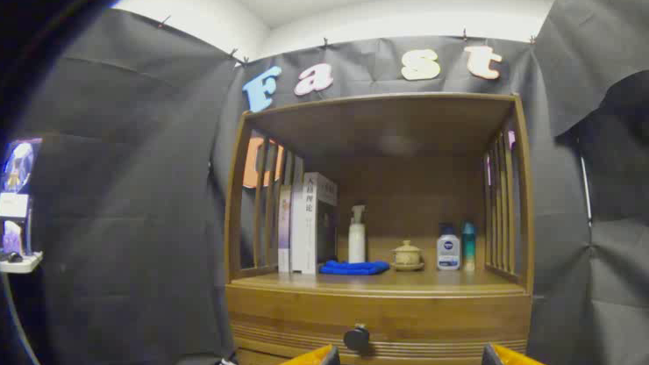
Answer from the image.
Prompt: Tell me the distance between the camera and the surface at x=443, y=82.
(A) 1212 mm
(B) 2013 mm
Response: A

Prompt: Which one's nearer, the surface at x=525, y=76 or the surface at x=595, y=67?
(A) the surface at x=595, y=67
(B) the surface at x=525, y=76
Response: A

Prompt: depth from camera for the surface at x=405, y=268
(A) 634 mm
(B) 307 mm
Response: A

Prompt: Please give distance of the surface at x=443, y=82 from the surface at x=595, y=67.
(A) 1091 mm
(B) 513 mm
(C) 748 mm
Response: C

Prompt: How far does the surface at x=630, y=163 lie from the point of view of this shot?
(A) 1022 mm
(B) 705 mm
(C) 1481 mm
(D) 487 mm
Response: D

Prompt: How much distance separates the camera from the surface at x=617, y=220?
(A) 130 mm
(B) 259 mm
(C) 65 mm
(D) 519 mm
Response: D

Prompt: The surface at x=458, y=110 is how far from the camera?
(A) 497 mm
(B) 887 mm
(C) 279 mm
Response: A

